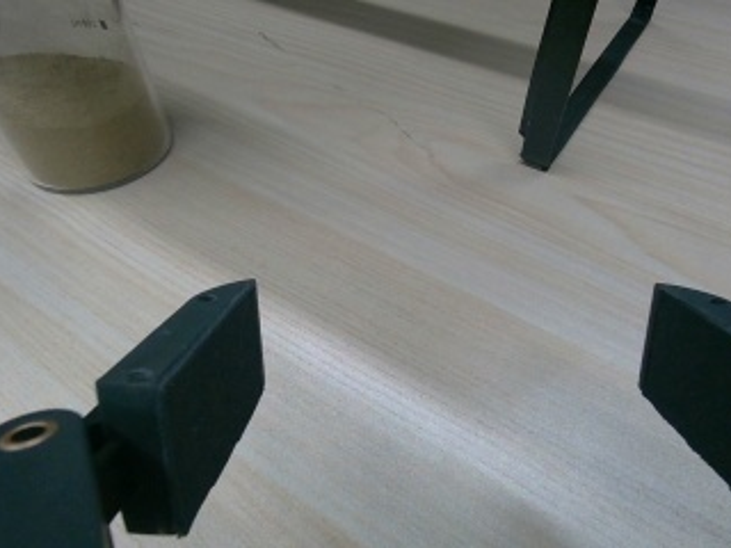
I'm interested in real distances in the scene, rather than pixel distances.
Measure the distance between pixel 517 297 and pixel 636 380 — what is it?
2.6 centimetres

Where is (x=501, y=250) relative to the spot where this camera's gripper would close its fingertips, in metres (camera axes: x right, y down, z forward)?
(0.011, -0.012, -0.007)

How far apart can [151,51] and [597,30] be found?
161 millimetres

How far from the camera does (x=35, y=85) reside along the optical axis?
0.102m

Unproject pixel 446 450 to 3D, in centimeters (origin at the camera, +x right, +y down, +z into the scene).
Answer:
(1.3, 2.7, 7.6)

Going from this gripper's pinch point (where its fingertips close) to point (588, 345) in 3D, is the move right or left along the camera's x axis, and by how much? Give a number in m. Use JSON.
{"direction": "right", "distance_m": 0.023}

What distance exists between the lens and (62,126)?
0.109m

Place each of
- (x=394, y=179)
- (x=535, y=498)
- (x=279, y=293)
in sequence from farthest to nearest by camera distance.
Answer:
(x=394, y=179) > (x=279, y=293) > (x=535, y=498)

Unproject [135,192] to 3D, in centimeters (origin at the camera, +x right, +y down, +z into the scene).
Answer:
(-5.3, -1.9, 12.0)

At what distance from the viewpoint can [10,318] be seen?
0.096 meters

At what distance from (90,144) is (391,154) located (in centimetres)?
6.9

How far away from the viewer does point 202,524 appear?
0.070 m

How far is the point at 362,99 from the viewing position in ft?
0.486

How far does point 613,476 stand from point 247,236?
8.2 centimetres

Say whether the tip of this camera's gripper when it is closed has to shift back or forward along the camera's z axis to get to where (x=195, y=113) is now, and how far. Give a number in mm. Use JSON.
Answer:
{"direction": "forward", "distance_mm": 32}

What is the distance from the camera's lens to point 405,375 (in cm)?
8.5

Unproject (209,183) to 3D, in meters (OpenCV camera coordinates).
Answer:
(-0.037, -0.022, 0.122)

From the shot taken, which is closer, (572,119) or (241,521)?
(241,521)

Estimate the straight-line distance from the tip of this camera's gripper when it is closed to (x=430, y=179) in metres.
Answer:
0.032

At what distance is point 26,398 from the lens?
0.084 metres

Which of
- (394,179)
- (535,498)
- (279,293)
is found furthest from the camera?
(394,179)

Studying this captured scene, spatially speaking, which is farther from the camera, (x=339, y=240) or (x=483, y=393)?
(x=339, y=240)

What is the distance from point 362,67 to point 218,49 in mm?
50

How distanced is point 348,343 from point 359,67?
10.8 cm

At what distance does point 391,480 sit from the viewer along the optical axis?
7.3 cm

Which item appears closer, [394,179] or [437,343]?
[437,343]

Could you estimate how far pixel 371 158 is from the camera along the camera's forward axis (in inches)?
5.04
